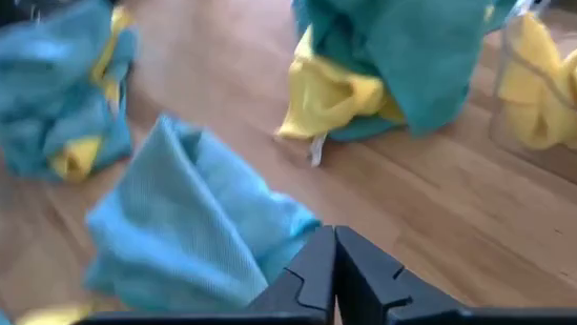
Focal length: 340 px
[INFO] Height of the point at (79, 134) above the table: 33 millimetres
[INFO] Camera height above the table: 287 millimetres
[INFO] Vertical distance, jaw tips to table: 181 millimetres
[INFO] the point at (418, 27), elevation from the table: 73 millimetres
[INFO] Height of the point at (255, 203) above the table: 37 millimetres
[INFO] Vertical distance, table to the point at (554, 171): 0 millimetres
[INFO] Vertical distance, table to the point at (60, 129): 41 millimetres
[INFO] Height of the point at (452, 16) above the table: 73 millimetres
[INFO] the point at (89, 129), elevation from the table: 30 millimetres
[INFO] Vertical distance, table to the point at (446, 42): 60 millimetres
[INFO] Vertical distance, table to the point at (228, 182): 44 millimetres
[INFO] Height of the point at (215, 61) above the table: 0 millimetres
